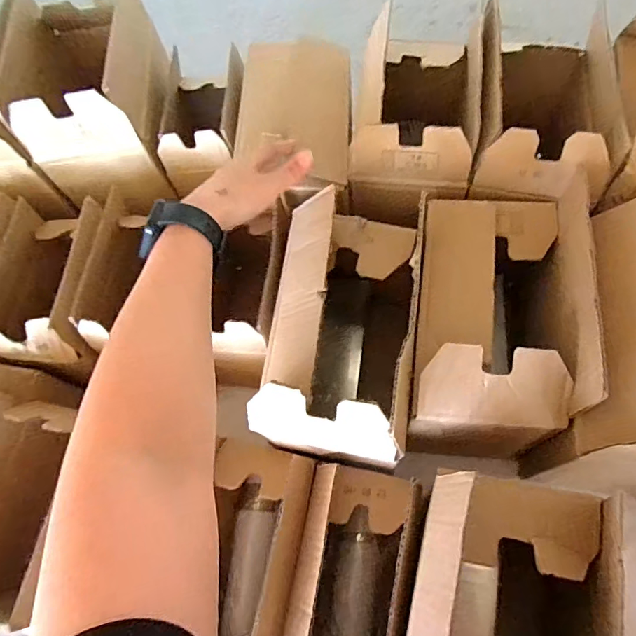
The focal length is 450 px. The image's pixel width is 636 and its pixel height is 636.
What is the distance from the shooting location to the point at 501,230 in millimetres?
448

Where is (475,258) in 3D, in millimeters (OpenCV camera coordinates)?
(150, -55, 420)

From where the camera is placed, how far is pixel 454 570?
0.269 metres

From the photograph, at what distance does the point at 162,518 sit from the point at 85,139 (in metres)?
0.479

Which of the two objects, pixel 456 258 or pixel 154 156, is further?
pixel 154 156

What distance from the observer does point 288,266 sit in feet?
1.478

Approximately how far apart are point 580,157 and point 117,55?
19.73 inches

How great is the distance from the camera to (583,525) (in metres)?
0.306

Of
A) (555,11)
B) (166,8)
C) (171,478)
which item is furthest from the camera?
(166,8)

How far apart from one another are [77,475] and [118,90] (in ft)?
1.496

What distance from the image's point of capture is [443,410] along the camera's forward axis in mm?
365

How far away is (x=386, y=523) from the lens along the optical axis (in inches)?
14.82

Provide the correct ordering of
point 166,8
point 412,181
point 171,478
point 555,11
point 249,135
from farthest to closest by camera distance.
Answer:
1. point 166,8
2. point 555,11
3. point 249,135
4. point 412,181
5. point 171,478

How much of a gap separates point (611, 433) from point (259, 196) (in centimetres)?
34.3

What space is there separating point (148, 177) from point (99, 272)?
0.166 meters

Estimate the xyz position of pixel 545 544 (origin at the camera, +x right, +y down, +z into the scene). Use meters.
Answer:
(0.168, 0.167, 0.309)

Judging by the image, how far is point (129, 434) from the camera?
0.778 ft

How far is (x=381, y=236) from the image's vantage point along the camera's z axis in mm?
455

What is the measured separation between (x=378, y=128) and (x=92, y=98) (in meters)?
0.308

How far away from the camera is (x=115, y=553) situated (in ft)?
0.648

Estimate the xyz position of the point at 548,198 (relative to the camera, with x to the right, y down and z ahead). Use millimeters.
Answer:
(233, -119, 447)

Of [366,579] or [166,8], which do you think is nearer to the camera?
[366,579]

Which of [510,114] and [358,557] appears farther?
[510,114]
